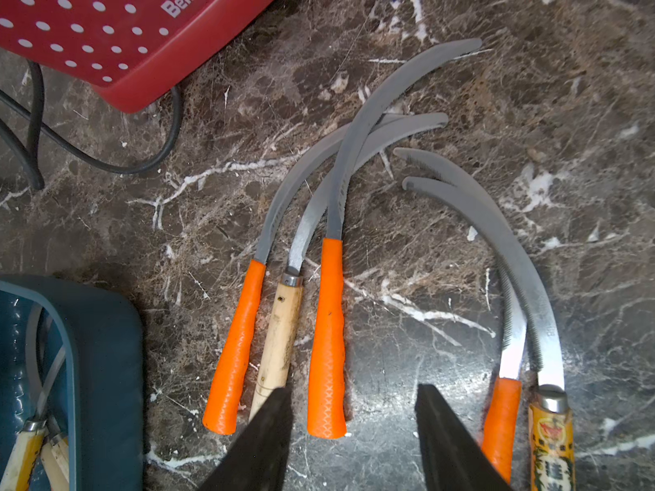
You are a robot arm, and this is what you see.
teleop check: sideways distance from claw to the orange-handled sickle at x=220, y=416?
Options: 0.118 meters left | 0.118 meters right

0.118 meters left

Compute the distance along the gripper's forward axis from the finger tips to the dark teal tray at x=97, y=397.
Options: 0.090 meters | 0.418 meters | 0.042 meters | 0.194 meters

0.090 meters

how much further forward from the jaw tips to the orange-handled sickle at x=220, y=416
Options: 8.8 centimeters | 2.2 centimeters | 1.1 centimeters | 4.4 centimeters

8.8 centimeters

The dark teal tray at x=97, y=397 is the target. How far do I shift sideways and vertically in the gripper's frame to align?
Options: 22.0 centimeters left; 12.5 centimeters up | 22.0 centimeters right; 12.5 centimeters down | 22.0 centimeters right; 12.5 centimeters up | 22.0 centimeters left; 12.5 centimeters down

22.0 centimeters left; 12.5 centimeters down

